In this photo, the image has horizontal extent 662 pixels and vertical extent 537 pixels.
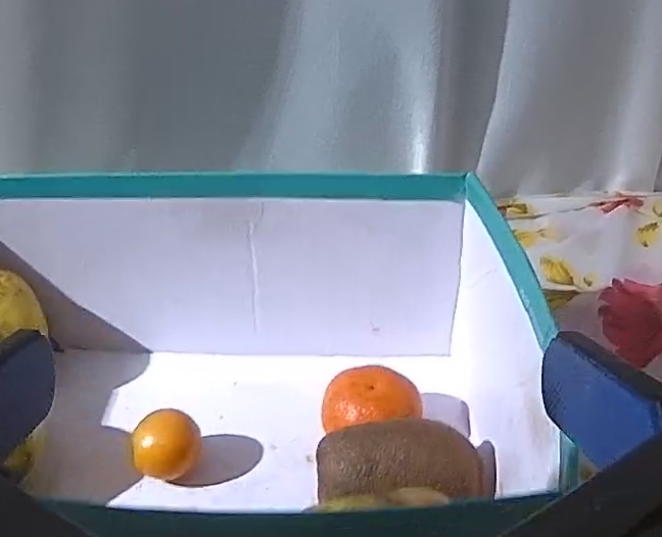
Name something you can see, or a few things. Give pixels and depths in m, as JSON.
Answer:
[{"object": "small orange fruit", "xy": [166, 443], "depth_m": 0.316}, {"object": "box", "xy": [521, 275], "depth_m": 0.285}]

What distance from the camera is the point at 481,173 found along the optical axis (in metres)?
0.523

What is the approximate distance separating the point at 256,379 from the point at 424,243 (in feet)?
0.362

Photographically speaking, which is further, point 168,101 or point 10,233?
point 168,101

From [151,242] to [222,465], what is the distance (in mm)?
116

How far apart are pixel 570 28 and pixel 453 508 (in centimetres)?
38.1

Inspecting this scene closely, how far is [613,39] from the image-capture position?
0.476 metres

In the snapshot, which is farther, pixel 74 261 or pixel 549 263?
pixel 549 263

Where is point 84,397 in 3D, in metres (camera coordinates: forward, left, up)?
(0.375, 0.125, -0.069)

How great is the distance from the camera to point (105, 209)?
0.365 metres

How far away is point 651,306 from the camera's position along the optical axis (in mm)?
428

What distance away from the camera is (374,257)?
37.4 centimetres

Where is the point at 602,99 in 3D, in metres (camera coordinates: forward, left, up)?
(0.504, -0.192, 0.114)

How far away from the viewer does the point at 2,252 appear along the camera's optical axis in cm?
37.7

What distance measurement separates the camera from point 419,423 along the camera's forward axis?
0.305 meters

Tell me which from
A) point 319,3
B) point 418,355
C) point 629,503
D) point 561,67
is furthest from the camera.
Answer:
point 561,67

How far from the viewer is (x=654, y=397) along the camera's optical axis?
0.314 ft

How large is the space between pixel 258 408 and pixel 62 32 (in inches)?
9.48
